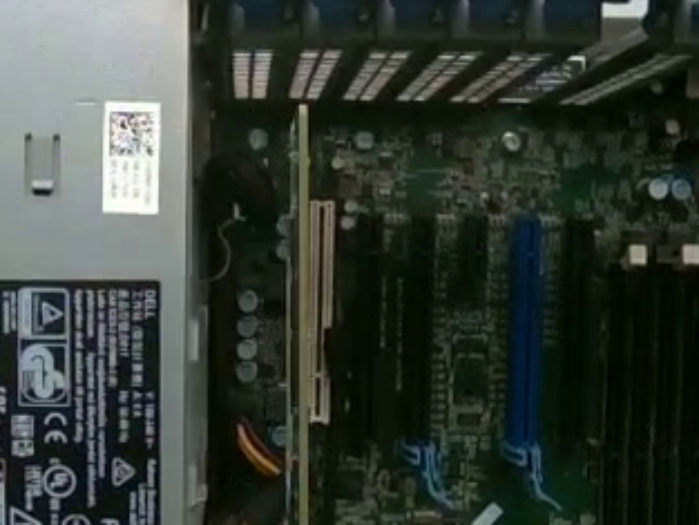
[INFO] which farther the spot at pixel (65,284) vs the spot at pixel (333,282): The spot at pixel (333,282).
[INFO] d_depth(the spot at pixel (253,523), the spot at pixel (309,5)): 4.4 centimetres.
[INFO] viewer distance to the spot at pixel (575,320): 35.9 centimetres.
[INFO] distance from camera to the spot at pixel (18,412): 19.6 centimetres.
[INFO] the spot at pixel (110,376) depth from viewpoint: 19.9 centimetres.
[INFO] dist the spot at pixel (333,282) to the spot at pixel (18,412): 17.0 centimetres.
